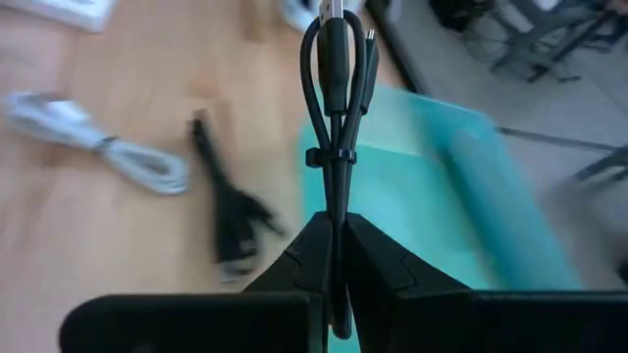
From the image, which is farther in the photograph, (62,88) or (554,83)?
(554,83)

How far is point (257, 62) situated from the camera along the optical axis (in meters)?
0.330

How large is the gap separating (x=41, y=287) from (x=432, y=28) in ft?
10.824

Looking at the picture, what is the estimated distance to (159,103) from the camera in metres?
0.254

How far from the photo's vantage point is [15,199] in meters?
0.179

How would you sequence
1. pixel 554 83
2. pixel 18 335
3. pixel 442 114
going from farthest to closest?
pixel 554 83 > pixel 442 114 > pixel 18 335

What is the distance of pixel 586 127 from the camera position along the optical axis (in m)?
3.016

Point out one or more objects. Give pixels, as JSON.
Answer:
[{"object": "bundled black cable", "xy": [334, 117]}]

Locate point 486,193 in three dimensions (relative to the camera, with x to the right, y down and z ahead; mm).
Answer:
(167, 18, 305)

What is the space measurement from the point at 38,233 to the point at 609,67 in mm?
6332

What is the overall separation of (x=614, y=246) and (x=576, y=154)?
0.876m

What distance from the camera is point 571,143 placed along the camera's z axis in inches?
106.62

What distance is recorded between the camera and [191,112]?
0.262m

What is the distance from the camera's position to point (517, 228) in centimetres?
27.8

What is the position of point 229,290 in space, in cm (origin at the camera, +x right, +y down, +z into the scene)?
(-5.1, 7.2, 19.7)

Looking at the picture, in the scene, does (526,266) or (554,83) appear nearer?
(526,266)

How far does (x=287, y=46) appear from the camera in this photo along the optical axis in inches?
14.47

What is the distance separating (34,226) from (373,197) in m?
0.237
